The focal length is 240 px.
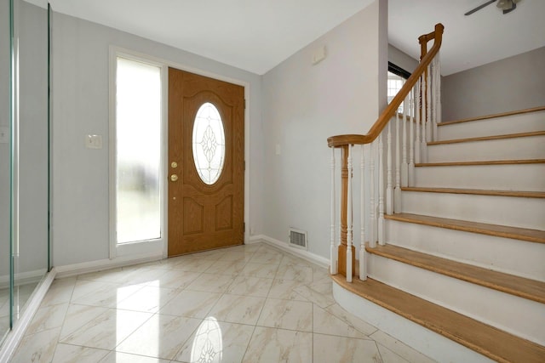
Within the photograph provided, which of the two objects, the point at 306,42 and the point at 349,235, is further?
the point at 306,42

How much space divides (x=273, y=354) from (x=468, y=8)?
3.58m

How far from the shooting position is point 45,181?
1.94 meters

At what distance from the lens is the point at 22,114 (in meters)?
1.57

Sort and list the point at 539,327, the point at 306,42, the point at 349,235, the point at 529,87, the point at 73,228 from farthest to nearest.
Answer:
the point at 529,87, the point at 306,42, the point at 73,228, the point at 349,235, the point at 539,327

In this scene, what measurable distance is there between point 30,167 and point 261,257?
211cm

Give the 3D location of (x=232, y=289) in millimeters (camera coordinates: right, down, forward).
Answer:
(-312, 853, 1866)

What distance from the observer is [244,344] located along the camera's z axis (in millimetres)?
1245

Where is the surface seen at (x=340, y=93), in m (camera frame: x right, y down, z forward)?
(0.65, -0.84, 2.26)

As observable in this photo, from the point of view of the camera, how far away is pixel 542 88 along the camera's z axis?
3.30 metres

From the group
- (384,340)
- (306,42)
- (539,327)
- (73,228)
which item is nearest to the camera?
(539,327)

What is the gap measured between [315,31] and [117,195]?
2.57m

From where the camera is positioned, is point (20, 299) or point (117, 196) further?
point (117, 196)

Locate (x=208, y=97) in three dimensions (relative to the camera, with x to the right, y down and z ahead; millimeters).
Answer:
(-776, -1018, 2857)

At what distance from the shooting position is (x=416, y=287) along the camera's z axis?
1.37m

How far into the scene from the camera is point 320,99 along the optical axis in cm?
246

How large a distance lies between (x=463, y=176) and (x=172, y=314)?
2.25 meters

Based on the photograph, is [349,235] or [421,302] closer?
[421,302]

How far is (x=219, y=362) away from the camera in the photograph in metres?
1.12

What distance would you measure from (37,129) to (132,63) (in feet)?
3.57

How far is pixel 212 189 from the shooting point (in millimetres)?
2896

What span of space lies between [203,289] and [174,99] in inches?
78.4

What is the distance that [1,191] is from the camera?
49.6 inches
